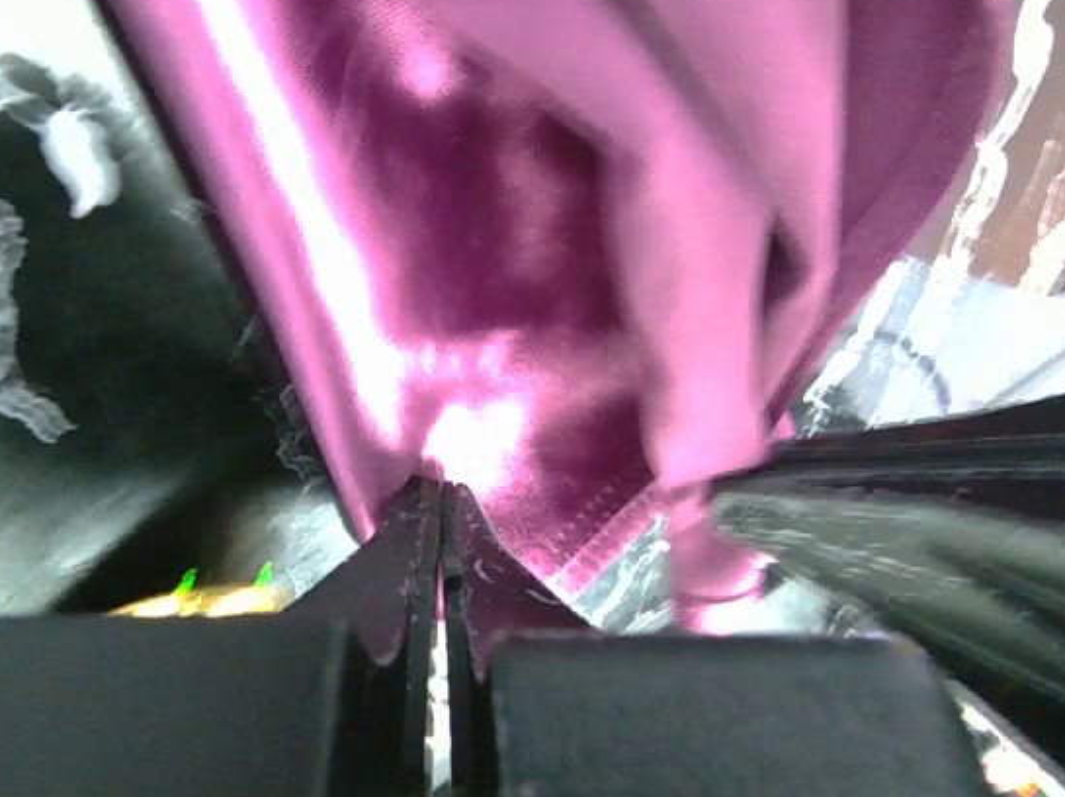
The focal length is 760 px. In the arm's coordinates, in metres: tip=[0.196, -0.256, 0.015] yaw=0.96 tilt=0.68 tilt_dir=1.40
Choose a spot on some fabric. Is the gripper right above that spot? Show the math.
Fabric: at (561, 188)
Spot straight below the gripper: (434, 488)
Offset right in the image ≈ 0.020 m
Offset up in the image ≈ 0.059 m
Image right, in the arm's axes = (cos(yaw), sin(yaw)) = (cos(0.96), sin(0.96)) = (0.574, 0.819)
Image up, in the arm's axes = (-sin(yaw), cos(yaw)) = (-0.819, 0.574)
Move = offset right × image right + offset up × image up = 0.020 × (0.574, 0.819) + 0.059 × (-0.819, 0.574) = (-0.037, 0.050) m
Goal = tip + move = (0.196, -0.256) + (-0.037, 0.050) = (0.159, -0.206) m
Length of the move = √((-0.037)² + 0.050²) = 0.062 m
Lined up (within 0.02 m)? 0.062 ≥ 0.02, so no
